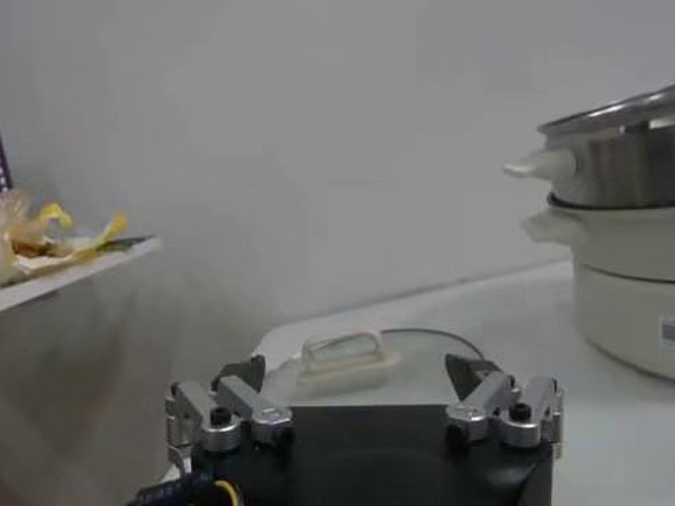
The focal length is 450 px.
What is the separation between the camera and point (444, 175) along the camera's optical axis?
716 millimetres

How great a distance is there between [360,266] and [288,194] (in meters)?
0.172

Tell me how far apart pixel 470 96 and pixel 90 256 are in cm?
57.4

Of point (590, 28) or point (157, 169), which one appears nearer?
point (590, 28)

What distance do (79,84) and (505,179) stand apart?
72.8cm

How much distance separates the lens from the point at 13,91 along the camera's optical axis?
78.7cm

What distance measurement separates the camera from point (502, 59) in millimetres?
664

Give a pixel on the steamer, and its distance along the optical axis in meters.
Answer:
(672, 151), 0.305 meters

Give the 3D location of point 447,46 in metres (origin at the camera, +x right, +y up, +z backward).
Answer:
(0.163, 0.306, -0.671)

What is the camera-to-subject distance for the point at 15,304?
43.8cm

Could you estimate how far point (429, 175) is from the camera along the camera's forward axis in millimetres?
719

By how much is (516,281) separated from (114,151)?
706mm

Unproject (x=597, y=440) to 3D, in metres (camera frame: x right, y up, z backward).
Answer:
(0.189, -0.137, -0.327)

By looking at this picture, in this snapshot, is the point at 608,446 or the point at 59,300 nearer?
the point at 608,446

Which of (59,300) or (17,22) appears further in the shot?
(59,300)

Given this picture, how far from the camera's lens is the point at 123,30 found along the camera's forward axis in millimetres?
733

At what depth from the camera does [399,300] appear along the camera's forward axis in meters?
0.754

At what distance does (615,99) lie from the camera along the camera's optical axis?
2.152 ft
